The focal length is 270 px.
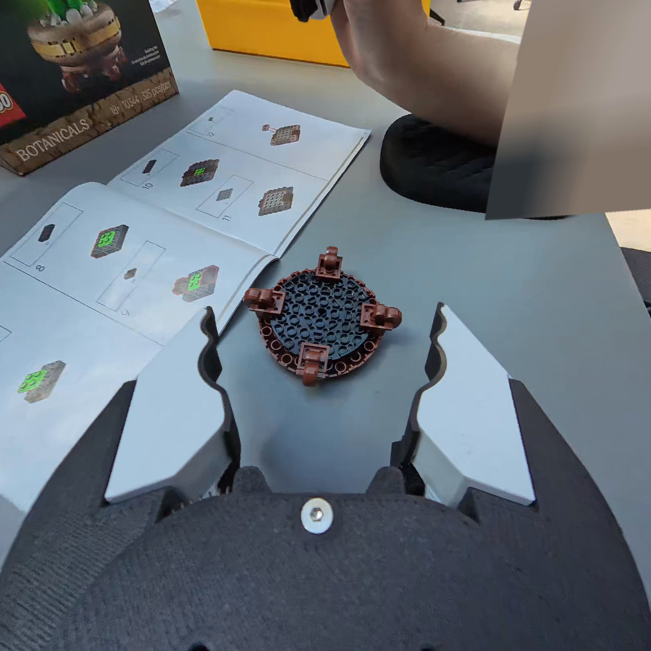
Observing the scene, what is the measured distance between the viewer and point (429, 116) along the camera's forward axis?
25.5 centimetres

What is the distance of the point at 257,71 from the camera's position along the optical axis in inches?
13.89

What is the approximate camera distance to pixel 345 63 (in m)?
0.363

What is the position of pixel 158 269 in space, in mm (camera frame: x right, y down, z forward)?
(-119, -40, 194)

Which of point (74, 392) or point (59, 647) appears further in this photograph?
point (74, 392)

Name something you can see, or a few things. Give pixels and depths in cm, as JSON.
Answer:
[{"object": "booklet", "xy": [141, 246], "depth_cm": 20.1}, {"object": "table", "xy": [493, 317], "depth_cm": 19.4}]

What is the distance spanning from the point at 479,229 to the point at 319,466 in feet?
0.743

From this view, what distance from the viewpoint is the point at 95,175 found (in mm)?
246

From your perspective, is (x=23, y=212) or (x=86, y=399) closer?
(x=86, y=399)

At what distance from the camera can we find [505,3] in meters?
2.792

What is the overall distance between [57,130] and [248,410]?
12.22 inches

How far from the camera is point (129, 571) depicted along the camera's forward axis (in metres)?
0.044

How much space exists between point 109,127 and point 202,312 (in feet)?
0.983

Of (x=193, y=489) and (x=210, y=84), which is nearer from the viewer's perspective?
(x=193, y=489)

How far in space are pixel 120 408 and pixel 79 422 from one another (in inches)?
4.42

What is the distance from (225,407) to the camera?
0.250 ft

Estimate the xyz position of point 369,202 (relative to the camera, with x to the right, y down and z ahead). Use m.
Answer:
(0.040, -0.110, 0.245)

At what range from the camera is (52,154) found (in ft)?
0.821
